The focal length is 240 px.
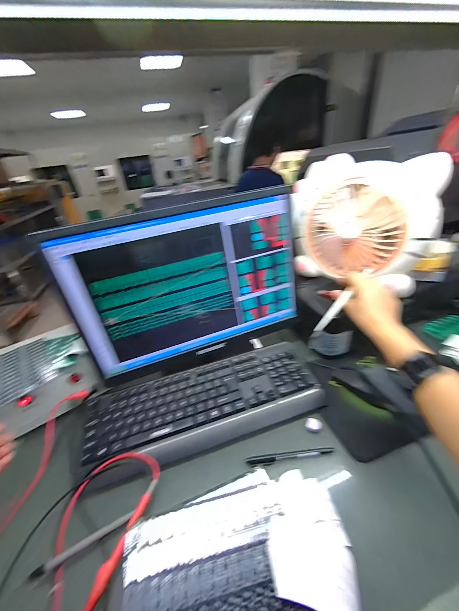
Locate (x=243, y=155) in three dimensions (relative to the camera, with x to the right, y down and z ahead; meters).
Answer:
(0.130, -1.397, 2.204)

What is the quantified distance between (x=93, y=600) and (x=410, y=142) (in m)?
2.033

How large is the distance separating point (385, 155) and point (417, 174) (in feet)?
3.875

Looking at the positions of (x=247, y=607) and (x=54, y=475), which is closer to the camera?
(x=247, y=607)

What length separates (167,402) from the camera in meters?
0.436

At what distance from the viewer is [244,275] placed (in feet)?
1.547

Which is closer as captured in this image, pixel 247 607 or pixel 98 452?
pixel 247 607

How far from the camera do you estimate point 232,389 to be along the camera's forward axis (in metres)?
0.453

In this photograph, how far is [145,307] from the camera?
435 mm

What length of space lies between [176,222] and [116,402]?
355 millimetres

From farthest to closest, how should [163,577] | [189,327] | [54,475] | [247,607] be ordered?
1. [189,327]
2. [54,475]
3. [163,577]
4. [247,607]

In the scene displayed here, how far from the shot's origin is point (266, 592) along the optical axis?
20.9cm

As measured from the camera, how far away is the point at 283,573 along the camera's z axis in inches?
8.28

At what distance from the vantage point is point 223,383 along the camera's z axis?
0.461m

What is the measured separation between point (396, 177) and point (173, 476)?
61.9 centimetres

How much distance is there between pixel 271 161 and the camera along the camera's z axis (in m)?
1.591

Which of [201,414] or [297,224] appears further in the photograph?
[297,224]

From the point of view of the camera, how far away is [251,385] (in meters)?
0.461

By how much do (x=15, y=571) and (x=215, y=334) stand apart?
41.7 cm

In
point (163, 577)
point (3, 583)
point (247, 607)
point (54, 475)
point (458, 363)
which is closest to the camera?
point (247, 607)

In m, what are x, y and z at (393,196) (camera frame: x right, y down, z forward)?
(0.295, -0.196, 0.425)

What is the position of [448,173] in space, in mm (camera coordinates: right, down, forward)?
(349, -212, 377)

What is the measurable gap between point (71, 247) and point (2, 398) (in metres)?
0.278
